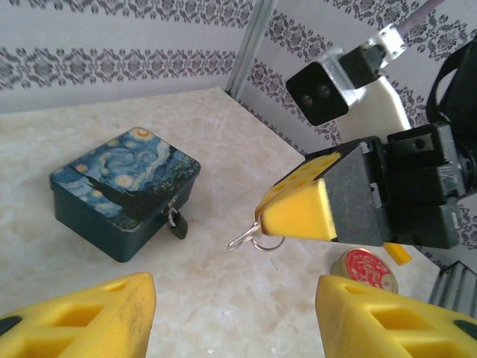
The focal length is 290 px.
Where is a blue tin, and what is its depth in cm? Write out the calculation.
Location: (112, 183)
Endpoints: (70, 228), (197, 162)
Apparent span = sqrt((197 - 70)**2 + (228 - 162)**2) = 143 px
True span ~ 19.7 cm
Distance from the camera = focal length * true span / apparent span = 290 * 19.7 / 143 = 40.0 cm
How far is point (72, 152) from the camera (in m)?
0.489
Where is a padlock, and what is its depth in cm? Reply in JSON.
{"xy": [177, 223], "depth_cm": 42.3}
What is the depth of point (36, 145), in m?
0.472
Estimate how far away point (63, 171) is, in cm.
35.9
